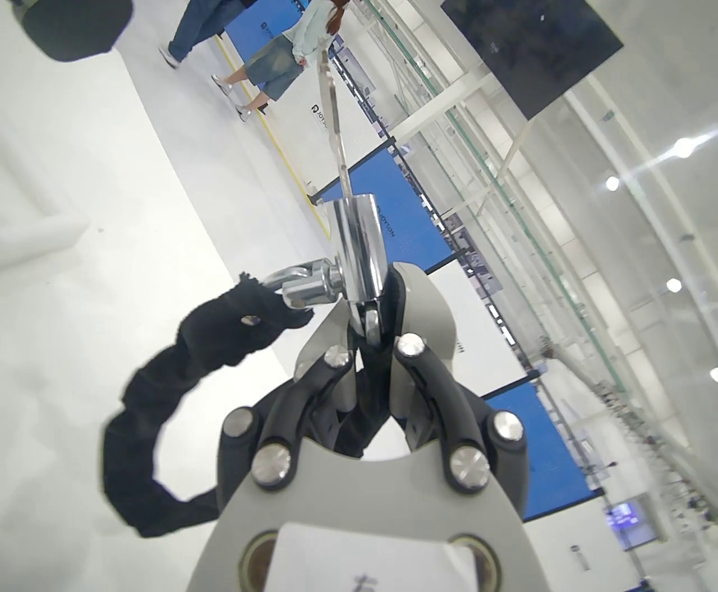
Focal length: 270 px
**Question:** distance camera point (192, 490)
A rough figure will do. Use a full sentence.
**Answer:** The camera sees point (192, 490) at a depth of 27 cm.

**Question:** Tell which is farther away: point (117, 132) or point (245, 266). Use a full sentence.
**Answer:** Comparing point (117, 132) with point (245, 266), the object at greater depth is point (245, 266).

**Question:** what is distance of point (95, 192) to the camera
A rough figure will do. Use a full sentence.
**Answer:** The distance between the lens and point (95, 192) is 34 cm.

**Question:** What depth does the camera see point (198, 476) at? A rough figure will do. Use a full sentence.
**Answer:** Measured from the camera, point (198, 476) is 29 cm away.

**Question:** how about point (288, 334), is it farther than 120 cm from the camera
**Answer:** yes

**Question:** Say the depth of point (263, 229). A rough figure will do. Use a full sentence.
**Answer:** The camera depth at point (263, 229) is 203 cm.

